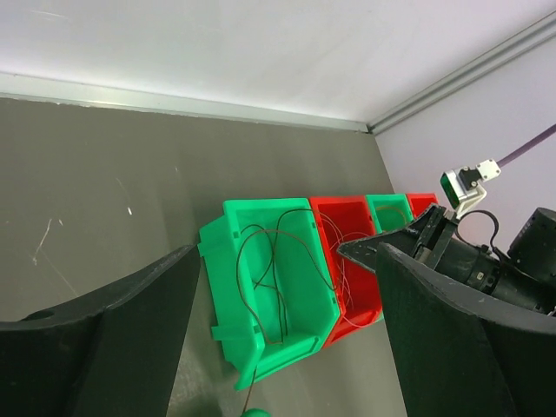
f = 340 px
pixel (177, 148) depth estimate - 0.410 m
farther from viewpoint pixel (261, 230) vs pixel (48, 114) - pixel (261, 230)
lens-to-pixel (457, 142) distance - 0.666 m
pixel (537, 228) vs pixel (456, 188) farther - pixel (456, 188)
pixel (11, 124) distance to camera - 0.306 m
